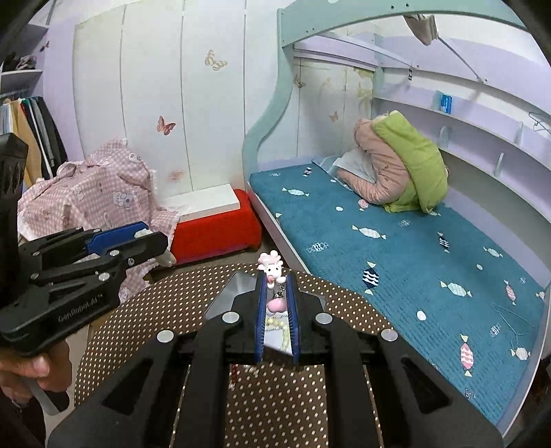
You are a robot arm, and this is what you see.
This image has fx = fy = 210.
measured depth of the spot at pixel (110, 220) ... 0.73 m
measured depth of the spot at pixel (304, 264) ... 0.83 m
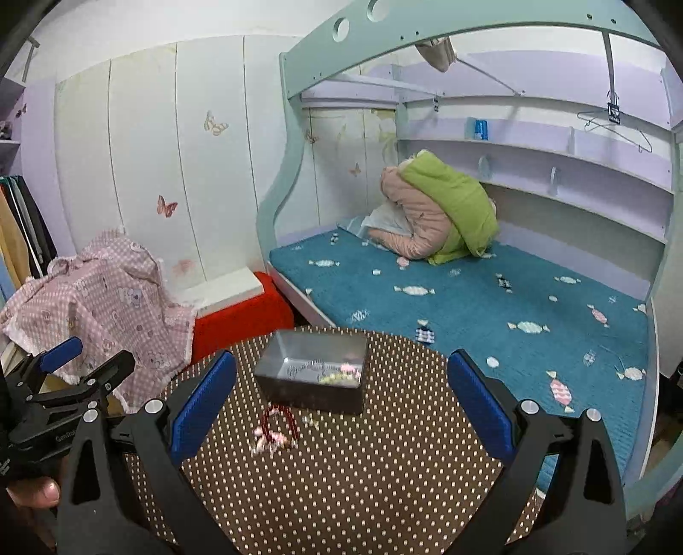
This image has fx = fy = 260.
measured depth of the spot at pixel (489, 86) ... 1.06 m
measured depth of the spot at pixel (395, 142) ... 1.80 m
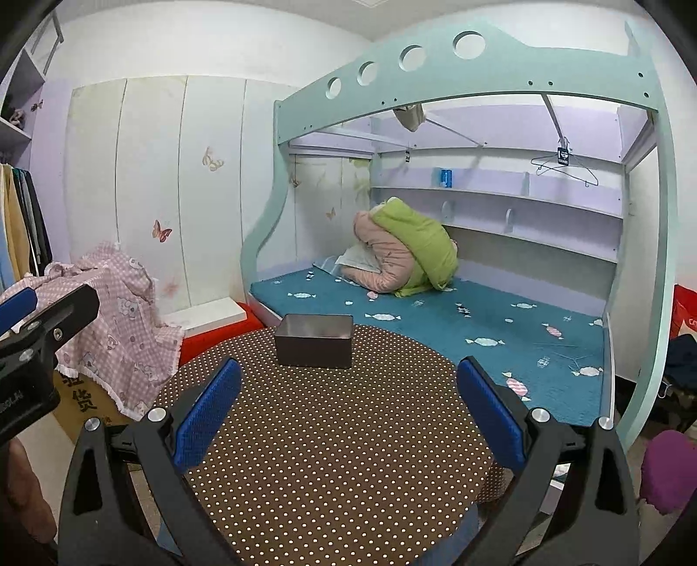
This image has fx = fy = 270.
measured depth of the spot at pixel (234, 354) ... 0.52 m
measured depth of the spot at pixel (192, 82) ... 1.07 m
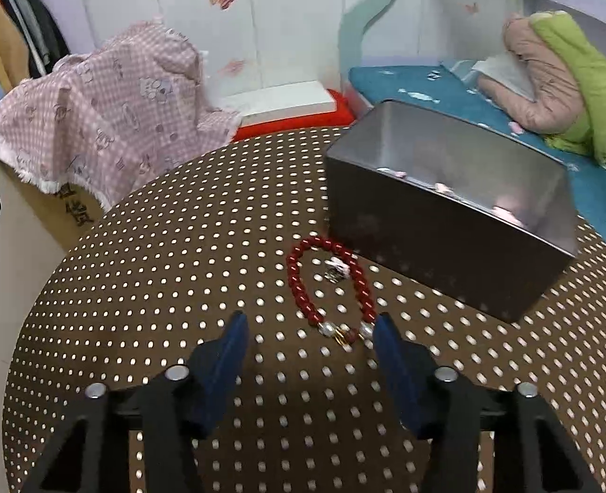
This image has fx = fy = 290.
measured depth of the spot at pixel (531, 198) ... 0.16 m
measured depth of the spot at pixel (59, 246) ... 0.76 m
